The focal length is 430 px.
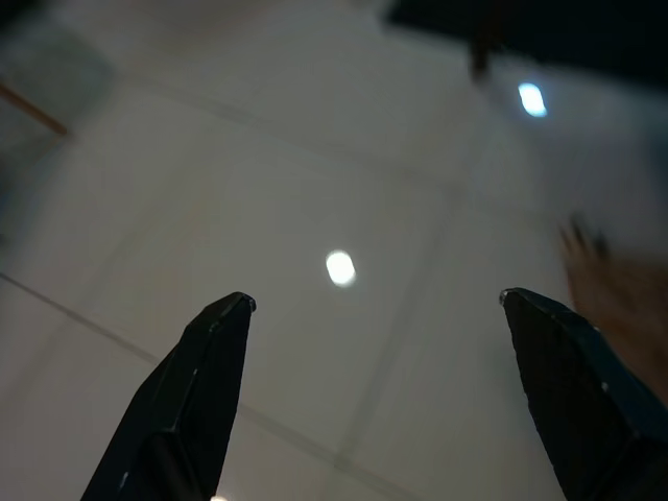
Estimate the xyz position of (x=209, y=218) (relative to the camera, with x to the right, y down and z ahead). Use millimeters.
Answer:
(-272, -67, 904)

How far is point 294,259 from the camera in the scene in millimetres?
861

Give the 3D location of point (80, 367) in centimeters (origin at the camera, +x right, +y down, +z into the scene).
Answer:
(-49.6, 22.9, 81.7)

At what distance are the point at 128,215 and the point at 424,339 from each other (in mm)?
679

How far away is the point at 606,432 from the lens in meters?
0.068

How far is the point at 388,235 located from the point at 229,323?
0.787 meters

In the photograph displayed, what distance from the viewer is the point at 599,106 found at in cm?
95.2

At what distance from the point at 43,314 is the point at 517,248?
0.972 meters

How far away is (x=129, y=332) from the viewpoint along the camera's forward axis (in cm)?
82.5

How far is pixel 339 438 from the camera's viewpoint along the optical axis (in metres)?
0.755

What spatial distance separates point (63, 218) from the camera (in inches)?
36.84

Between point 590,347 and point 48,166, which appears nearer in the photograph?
point 590,347

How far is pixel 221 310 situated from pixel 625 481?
0.267ft

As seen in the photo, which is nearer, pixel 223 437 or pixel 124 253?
pixel 223 437

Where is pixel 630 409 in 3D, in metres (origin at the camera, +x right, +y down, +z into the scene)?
(0.047, 0.025, 0.066)

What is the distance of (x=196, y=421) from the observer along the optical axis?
0.239 ft

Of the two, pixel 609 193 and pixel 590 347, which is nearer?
pixel 590 347

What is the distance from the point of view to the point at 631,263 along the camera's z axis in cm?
82.9

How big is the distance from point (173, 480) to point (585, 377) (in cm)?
7.3

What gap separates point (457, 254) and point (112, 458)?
0.832 m

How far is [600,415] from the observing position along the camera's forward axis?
70mm
